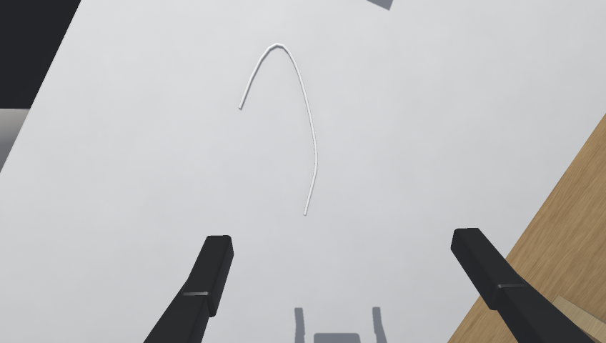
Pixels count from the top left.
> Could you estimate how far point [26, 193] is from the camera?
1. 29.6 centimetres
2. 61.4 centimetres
1
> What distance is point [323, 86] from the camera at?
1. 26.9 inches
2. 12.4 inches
2
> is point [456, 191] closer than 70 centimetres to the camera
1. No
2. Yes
2
